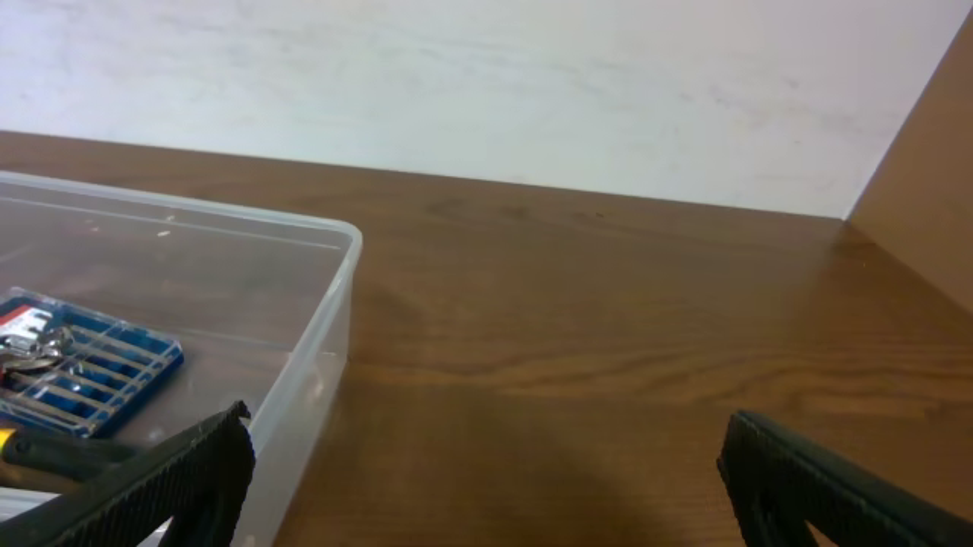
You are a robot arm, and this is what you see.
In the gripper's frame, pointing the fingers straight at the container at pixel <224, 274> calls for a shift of 16.2 centimeters to the left and 5.7 centimeters down.
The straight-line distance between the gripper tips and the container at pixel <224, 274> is 26.6 centimeters.
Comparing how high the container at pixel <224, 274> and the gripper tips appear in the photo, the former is higher.
